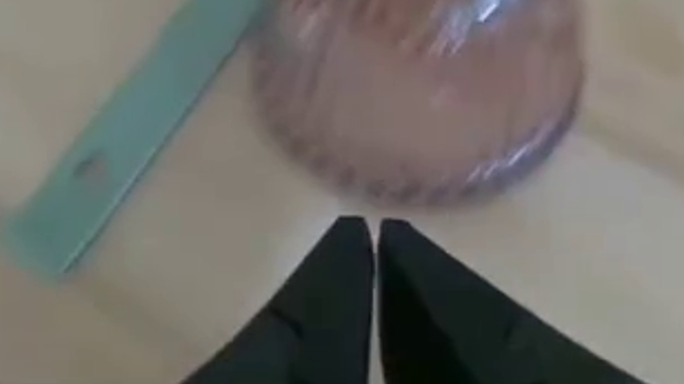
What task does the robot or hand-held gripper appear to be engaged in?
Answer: Possibly approaching tabletop objects
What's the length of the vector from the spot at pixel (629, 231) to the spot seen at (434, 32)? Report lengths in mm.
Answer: 53
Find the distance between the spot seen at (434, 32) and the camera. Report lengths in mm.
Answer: 127
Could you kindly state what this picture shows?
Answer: The picture shows a dark two-fingered gripper above a pale surface on which a shiny pinkish-brown rounded object and a flat teal strip are lying.
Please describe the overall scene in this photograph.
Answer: The photograph looks down at a pale, wood-like surface, with two dark gripper fingers entering from the bottom edge. A rounded, shiny, pinkish-brown object with a ridged rim lies near the top, and a flat teal strip with a small hole near its end lies to the left. The image is somewhat blurry.
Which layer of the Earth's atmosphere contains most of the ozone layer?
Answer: The stratosphere
